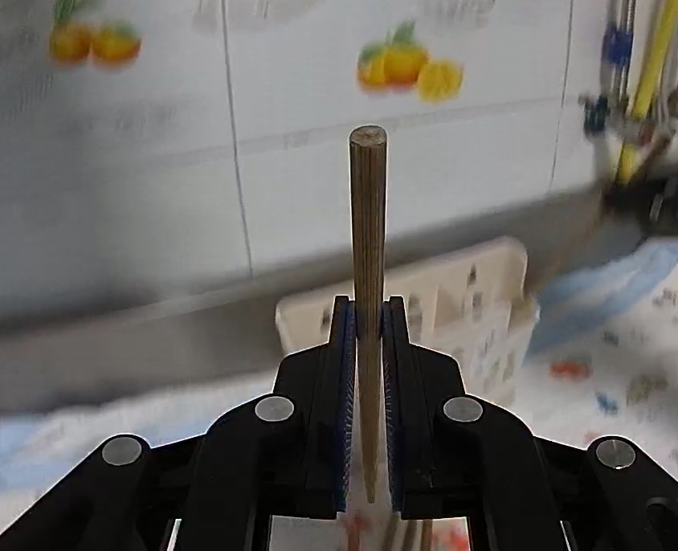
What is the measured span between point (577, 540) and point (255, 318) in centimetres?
36.0

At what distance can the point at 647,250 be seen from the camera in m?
0.58

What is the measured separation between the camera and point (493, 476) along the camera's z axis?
0.224 ft

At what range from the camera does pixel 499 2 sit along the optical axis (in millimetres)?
364

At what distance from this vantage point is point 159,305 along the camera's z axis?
1.248 feet

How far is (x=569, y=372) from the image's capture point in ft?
1.47

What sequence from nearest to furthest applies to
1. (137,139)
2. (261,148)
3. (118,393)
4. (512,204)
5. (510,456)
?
(510,456)
(137,139)
(261,148)
(118,393)
(512,204)

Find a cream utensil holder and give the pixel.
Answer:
[479,302]

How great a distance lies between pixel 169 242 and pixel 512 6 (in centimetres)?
35.8

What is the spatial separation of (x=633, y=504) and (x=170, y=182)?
0.36 m

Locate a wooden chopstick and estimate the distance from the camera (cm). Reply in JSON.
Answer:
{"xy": [368, 230], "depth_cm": 10.6}

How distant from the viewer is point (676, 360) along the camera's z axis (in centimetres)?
43.3

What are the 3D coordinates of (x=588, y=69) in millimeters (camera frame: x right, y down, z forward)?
(262, -208, 438)

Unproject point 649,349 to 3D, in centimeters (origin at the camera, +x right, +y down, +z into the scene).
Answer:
(32.6, 9.3, 45.1)

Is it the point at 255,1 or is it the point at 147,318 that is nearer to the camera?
the point at 255,1

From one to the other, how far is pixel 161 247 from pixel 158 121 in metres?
0.10

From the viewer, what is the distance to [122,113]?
1.021ft

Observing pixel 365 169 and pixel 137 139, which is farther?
pixel 137 139

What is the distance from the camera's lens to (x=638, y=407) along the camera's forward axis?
39.6 centimetres
